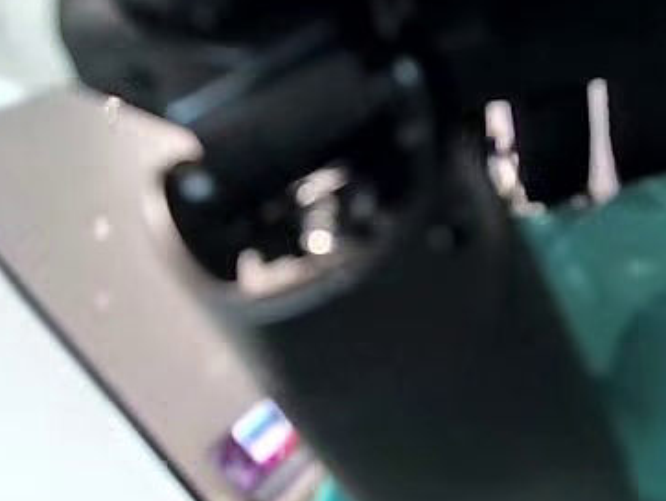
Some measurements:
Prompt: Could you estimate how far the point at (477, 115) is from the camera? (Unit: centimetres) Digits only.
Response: 6.7

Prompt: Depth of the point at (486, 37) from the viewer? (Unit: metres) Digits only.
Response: 0.061

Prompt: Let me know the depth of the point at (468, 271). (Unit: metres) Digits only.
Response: 0.062

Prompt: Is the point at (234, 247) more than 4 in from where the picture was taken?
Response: no

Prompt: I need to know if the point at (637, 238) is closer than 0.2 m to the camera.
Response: yes

